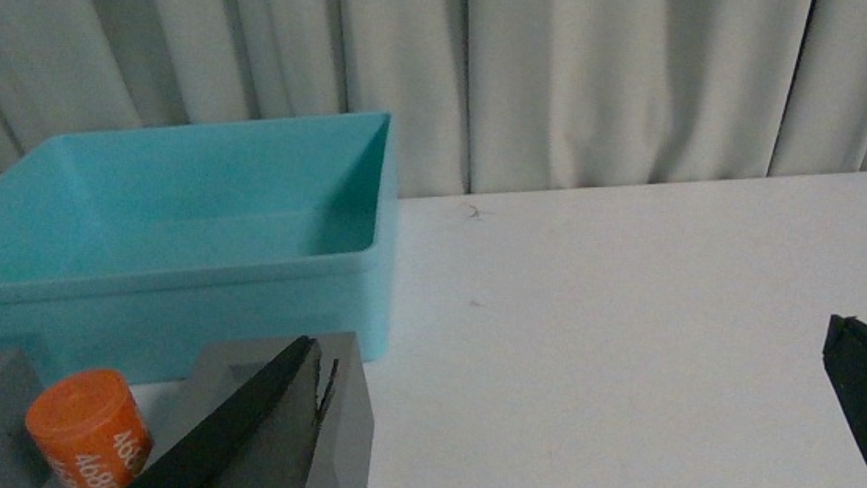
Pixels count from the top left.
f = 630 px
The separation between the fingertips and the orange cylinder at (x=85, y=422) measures 32.0 cm.
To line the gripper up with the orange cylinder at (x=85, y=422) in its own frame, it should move 21.8 cm left and 18.6 cm down.
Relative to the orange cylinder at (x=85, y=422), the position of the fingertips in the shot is higher.
